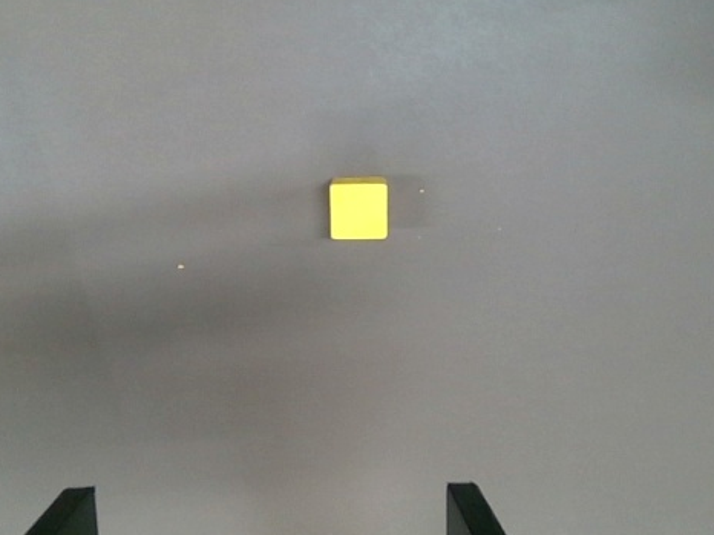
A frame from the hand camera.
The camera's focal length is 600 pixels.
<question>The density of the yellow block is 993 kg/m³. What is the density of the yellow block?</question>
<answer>993 kg/m³</answer>
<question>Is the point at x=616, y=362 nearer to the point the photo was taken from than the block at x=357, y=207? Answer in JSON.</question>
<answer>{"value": false}</answer>
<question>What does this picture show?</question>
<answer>It shows a yellow block on a plain grey surface, with the tips of two dark gripper fingers at the bottom edge.</answer>
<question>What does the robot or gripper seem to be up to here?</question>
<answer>It seems to be positioned to approach or pick up a yellow block, though it isn't holding it.</answer>
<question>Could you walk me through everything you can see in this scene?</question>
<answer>A single yellow block with slightly rounded corners sits on a plain grey surface, with soft shadows around it. A few tiny light specks are scattered on the surface. Two dark gripper fingers poke into view at the bottom edge, one on the left and one right of centre.</answer>
